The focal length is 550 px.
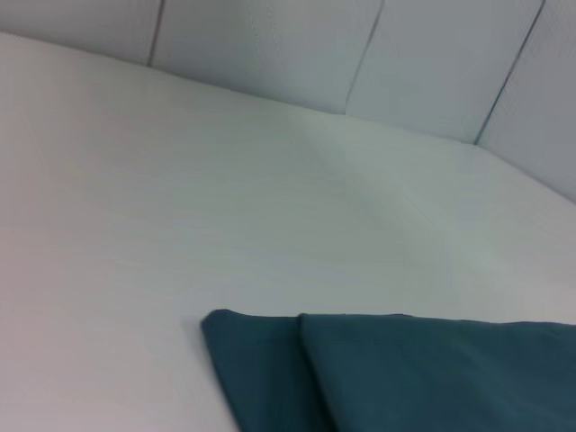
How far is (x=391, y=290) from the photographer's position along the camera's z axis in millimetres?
505

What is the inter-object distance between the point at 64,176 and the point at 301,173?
1.055 feet

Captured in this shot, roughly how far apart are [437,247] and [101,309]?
1.367ft

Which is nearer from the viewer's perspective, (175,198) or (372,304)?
(372,304)

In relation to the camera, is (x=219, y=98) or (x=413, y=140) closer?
(x=219, y=98)

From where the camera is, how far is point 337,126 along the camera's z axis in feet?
3.422

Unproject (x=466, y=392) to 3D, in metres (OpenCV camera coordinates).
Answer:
(0.132, 0.124, 0.395)

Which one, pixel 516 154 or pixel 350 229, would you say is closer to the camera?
pixel 350 229

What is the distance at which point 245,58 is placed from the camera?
3.329 feet

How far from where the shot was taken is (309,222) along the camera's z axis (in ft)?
1.924

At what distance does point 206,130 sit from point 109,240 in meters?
0.362

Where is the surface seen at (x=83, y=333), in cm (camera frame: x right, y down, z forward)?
(-11.8, 6.7, 32.7)

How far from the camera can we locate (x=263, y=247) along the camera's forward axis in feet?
1.633

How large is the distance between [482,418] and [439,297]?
162mm

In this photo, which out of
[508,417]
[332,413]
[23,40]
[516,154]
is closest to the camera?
[332,413]

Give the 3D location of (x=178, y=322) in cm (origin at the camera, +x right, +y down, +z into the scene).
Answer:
(-6.9, 6.8, 36.5)

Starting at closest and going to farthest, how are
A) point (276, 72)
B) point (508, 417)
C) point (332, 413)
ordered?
1. point (332, 413)
2. point (508, 417)
3. point (276, 72)

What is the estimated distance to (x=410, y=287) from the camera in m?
0.523

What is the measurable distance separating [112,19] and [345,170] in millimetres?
465

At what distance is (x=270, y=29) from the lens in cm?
100.4

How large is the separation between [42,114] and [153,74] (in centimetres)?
34.8

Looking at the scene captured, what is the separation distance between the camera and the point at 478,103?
127.1cm

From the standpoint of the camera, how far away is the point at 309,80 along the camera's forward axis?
1082 millimetres
